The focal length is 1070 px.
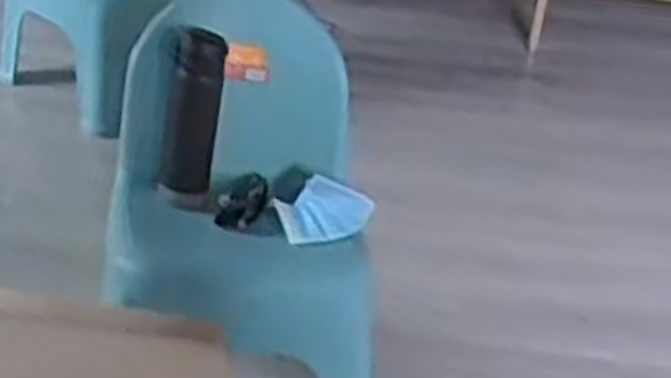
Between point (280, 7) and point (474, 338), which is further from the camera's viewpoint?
point (474, 338)

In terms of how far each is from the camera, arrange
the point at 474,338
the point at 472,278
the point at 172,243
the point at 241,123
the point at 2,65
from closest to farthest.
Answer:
the point at 172,243 < the point at 241,123 < the point at 474,338 < the point at 472,278 < the point at 2,65

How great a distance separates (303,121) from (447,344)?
0.466m

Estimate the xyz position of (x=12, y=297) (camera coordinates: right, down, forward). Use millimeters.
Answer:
(-261, 87, 855)

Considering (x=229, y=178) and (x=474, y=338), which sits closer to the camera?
(x=229, y=178)

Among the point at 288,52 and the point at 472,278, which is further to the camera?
the point at 472,278

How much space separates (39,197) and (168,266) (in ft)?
2.628

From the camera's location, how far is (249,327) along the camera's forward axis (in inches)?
56.20

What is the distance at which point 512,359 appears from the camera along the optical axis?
5.942ft

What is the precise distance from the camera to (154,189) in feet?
4.927

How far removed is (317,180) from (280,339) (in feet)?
0.801

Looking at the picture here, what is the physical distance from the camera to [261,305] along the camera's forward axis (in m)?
1.424

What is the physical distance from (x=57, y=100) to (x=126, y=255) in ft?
4.310

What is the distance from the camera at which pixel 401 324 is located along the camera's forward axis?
1760mm

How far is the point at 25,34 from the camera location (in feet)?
8.785

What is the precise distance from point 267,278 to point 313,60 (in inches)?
13.04

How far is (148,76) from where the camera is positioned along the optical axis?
147.9cm

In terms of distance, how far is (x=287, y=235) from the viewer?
1.471 metres

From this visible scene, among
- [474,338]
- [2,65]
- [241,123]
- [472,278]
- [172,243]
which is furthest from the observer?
[2,65]

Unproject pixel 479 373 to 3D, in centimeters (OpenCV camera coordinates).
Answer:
(23.6, 30.2, 175.7)

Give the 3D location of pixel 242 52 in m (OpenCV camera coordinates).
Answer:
(-0.133, -0.196, 1.538)

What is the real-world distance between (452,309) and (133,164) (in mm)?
702

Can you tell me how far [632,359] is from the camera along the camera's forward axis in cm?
187.3
